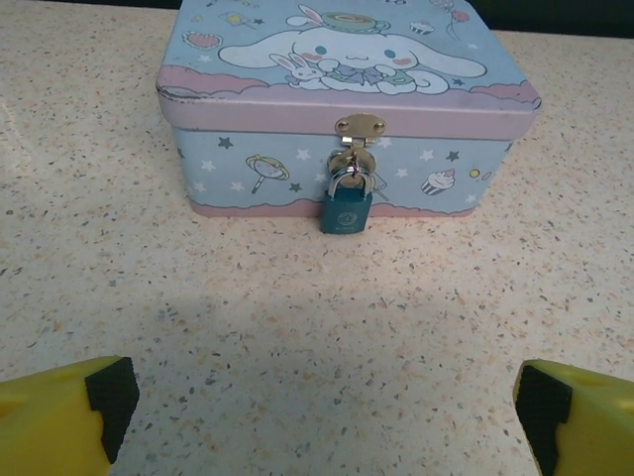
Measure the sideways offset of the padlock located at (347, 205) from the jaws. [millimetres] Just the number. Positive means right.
+12
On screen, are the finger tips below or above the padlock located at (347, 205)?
below
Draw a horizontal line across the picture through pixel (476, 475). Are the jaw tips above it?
yes
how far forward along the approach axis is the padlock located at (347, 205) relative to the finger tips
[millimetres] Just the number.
114
